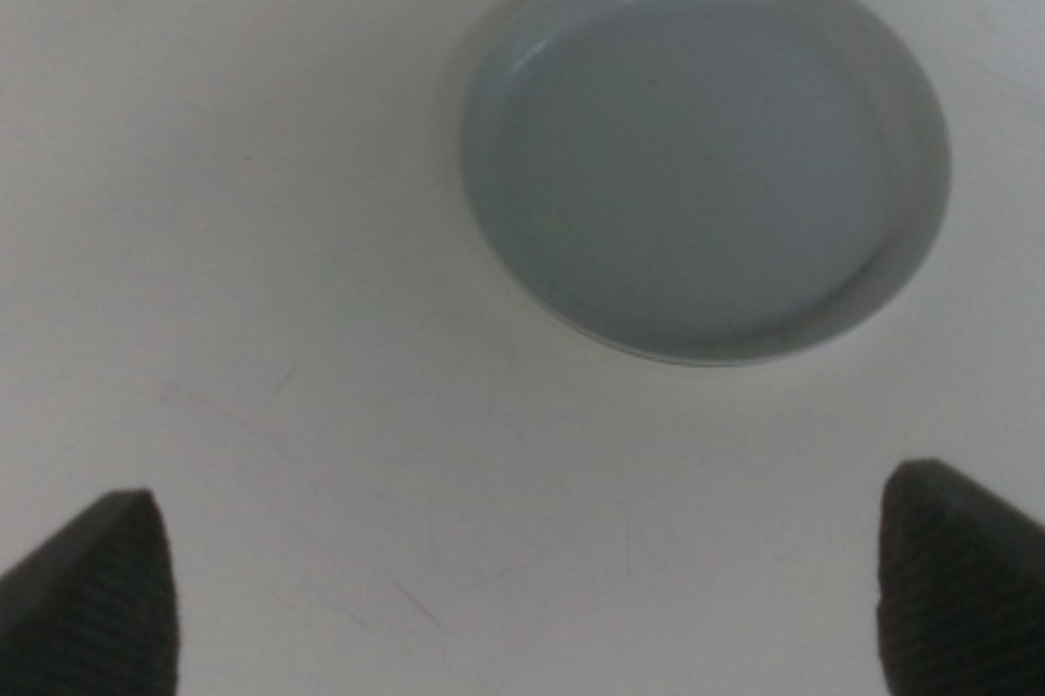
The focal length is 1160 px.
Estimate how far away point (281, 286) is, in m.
0.441
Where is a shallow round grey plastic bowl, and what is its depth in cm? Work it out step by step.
Pixel: (704, 147)
Opposite edges: (460, 156), (948, 156)
Size in the image = 948 - 460 = 488 px
True size ≈ 18.1 cm
Distance = focal length × true size / size in the image = 1160 × 18.1 / 488 = 43.0 cm
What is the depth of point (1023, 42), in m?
0.472
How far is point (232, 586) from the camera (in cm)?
39.2
